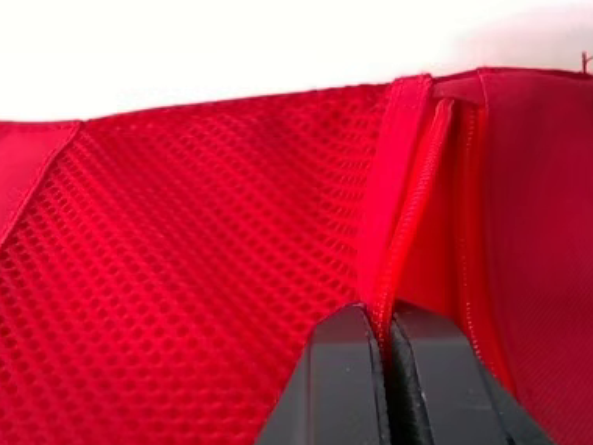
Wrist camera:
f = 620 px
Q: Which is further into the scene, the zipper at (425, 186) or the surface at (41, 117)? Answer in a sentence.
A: Of the zipper at (425, 186) and the surface at (41, 117), the one farther from the camera is the surface at (41, 117).
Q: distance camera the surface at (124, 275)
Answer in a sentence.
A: The surface at (124, 275) lies at roughly 13.6 cm from the camera.
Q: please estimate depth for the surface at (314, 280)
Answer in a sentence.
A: Looking through the camera, the surface at (314, 280) is about 12.1 cm away.
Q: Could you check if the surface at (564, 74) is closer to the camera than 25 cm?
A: yes
